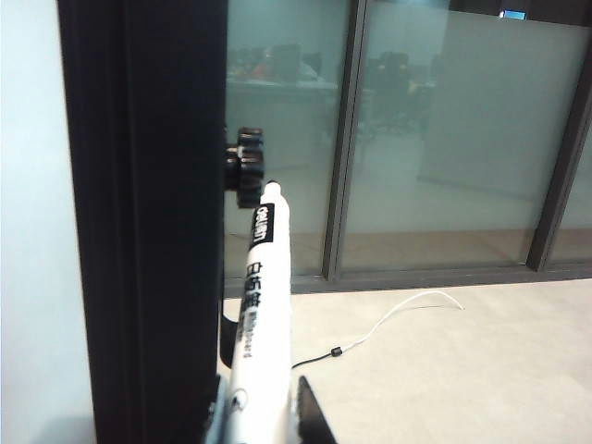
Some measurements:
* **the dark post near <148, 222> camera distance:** 0.1 m
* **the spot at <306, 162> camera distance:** 1.6 m
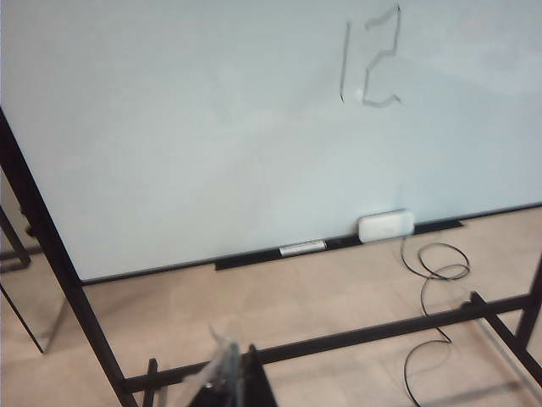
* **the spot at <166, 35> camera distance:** 0.6 m
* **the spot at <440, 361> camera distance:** 1.4 m
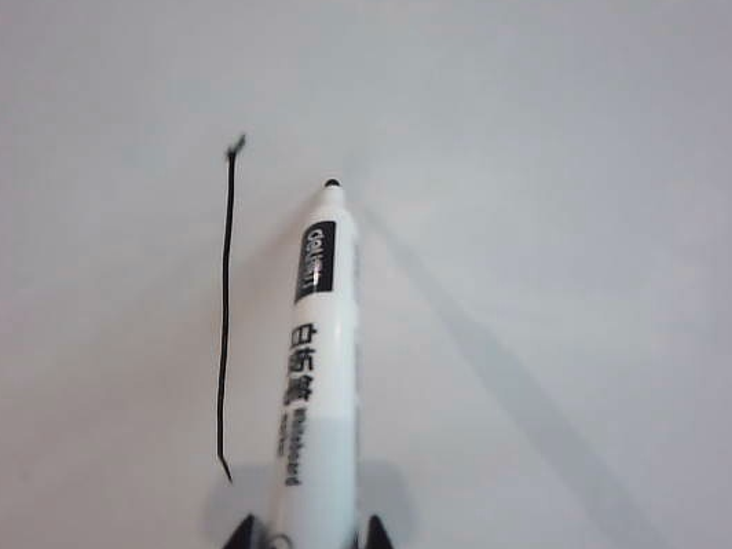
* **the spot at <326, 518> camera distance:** 0.1 m
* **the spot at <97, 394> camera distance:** 0.3 m
